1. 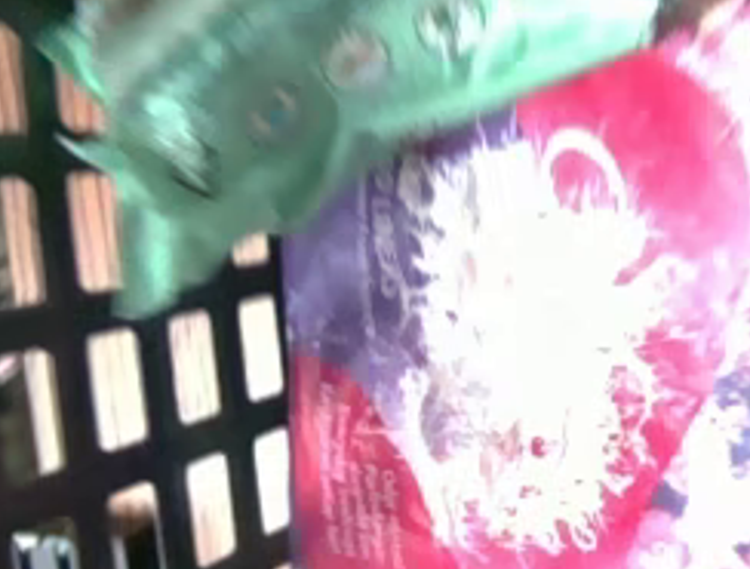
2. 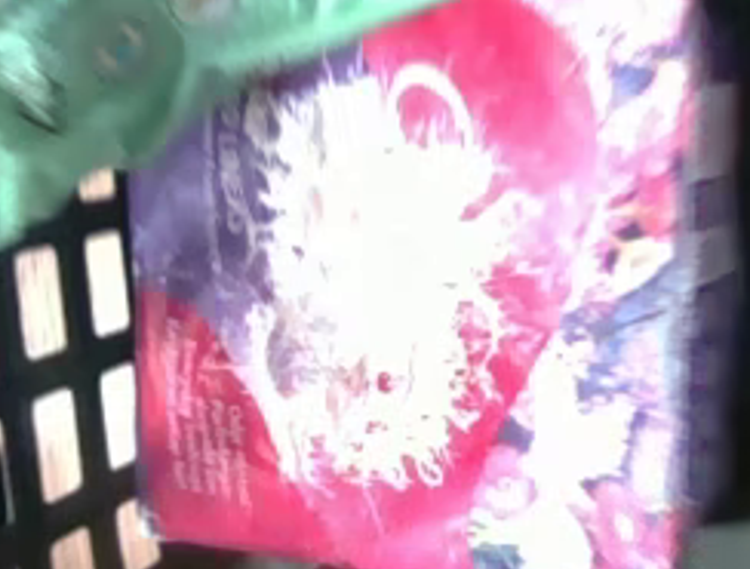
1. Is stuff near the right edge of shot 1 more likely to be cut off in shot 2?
no
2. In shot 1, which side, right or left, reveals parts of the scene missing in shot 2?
left
